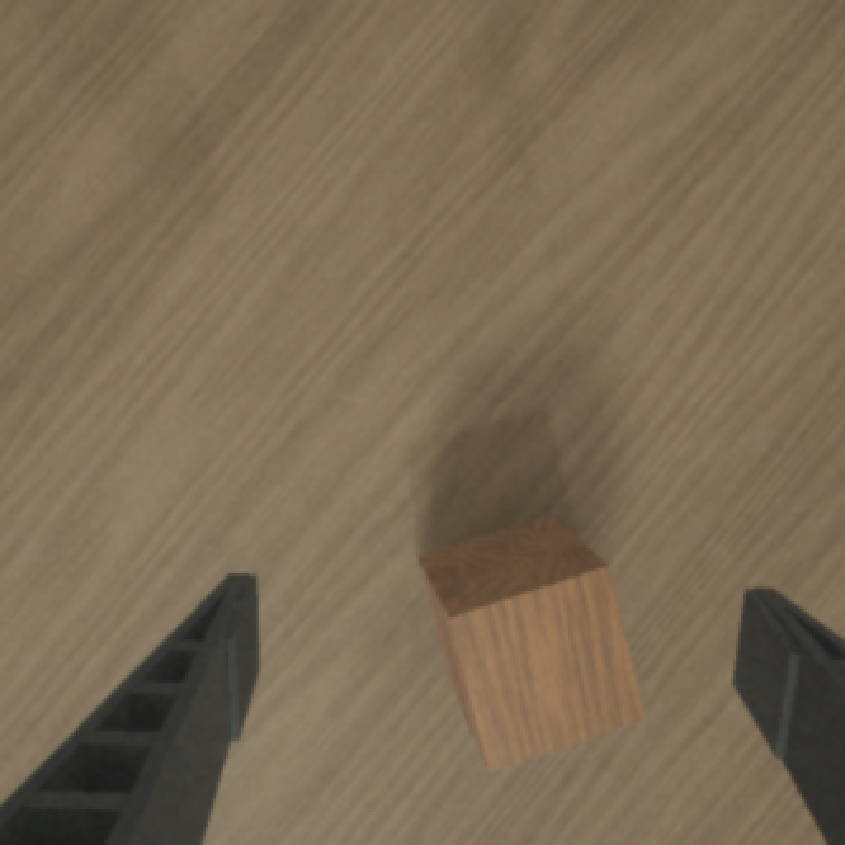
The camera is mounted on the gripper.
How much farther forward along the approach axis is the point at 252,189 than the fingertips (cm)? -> 9.2 cm.
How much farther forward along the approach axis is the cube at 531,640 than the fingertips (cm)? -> 5.2 cm.
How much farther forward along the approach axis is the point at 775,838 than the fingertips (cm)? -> 9.0 cm.
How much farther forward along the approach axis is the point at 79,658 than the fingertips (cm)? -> 6.7 cm.
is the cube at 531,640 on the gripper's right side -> Yes.
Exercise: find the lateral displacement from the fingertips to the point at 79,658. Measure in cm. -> Left: 9.2 cm.
